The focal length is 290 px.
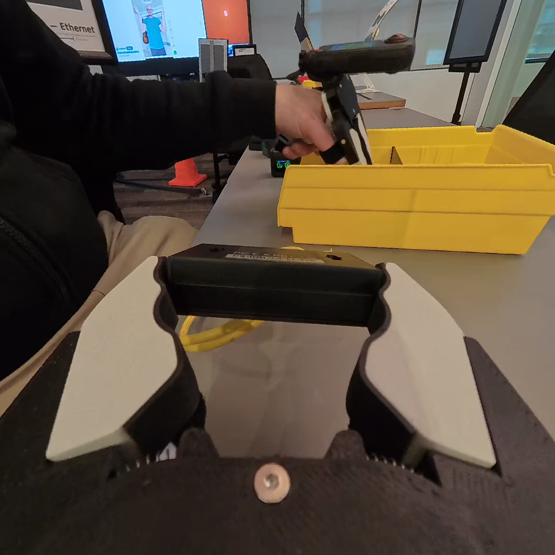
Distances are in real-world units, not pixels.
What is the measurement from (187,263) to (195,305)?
1.7 centimetres

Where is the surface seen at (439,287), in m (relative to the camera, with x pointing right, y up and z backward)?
(0.163, -0.012, -0.300)

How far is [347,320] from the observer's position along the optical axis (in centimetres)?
11.6

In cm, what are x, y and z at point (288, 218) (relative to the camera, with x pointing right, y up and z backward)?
(1.3, 7.0, -36.3)

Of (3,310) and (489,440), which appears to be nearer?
(489,440)

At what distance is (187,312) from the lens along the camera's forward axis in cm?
11.4

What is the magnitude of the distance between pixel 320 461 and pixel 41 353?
291mm

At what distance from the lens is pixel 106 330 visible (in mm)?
83

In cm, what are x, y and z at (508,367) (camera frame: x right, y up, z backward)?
(16.9, -6.7, -21.9)

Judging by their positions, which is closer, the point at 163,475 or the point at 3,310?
the point at 163,475

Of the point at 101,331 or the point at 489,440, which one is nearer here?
the point at 489,440

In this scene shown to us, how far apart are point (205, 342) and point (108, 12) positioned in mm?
4242

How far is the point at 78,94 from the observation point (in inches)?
15.17

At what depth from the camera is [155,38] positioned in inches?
121.24

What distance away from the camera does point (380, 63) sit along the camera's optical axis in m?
0.337

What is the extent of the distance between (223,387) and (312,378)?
0.065 m

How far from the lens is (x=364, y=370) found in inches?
2.91

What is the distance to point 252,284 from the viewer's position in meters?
0.110

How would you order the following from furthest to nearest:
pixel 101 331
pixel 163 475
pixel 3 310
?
pixel 3 310
pixel 101 331
pixel 163 475

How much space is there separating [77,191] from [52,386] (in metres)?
0.327

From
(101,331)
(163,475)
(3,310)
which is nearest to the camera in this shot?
(163,475)

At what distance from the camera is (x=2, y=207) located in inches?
8.64

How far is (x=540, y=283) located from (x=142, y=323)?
0.368 meters
